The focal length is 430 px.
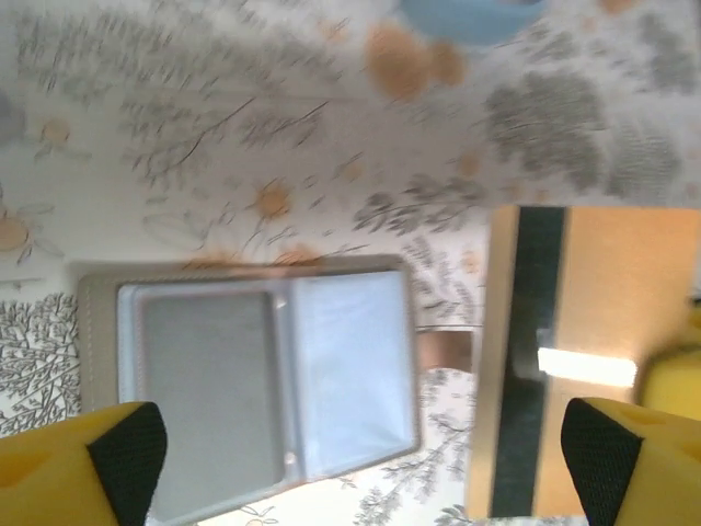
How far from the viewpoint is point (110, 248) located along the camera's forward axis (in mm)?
169

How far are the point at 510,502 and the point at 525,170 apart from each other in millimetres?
251

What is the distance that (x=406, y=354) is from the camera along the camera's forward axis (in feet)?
0.788

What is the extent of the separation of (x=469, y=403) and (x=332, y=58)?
217mm

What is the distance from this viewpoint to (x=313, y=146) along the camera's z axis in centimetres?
22.1

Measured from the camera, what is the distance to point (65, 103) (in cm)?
16.5

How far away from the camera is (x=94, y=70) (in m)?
0.171

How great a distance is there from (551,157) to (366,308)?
0.688 feet

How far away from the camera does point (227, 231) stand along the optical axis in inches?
7.64

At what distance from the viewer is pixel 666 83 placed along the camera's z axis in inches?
17.45

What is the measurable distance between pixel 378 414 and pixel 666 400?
139 mm

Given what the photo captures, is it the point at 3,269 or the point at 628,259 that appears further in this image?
the point at 3,269

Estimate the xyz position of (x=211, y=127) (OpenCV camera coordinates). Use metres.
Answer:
(-0.065, -0.062, 0.194)

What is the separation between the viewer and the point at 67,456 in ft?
0.219

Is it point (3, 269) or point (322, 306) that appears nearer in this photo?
point (3, 269)

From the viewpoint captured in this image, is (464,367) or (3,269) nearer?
(3,269)

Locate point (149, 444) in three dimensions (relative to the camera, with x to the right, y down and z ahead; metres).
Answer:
(-0.043, 0.038, 0.088)

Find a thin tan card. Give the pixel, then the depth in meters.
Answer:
[624,274], 0.102 meters
